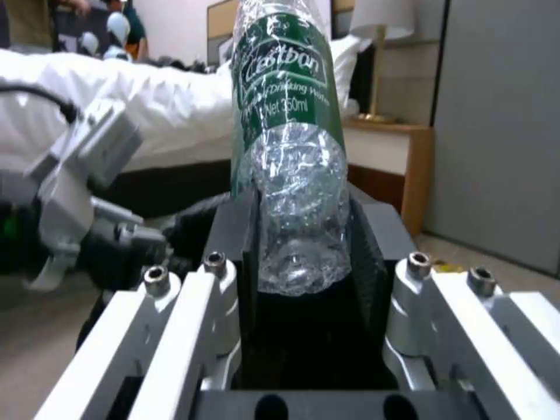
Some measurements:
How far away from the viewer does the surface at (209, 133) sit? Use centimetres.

Roughly 98.2 cm.

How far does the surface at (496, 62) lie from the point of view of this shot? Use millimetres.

It's roughly 1202 mm from the lens.

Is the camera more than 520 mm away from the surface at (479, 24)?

Yes

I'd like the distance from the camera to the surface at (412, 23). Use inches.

Approximately 53.2 in.

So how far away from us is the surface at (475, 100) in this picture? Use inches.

50.3 in, roughly.

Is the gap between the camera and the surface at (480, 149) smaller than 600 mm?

No

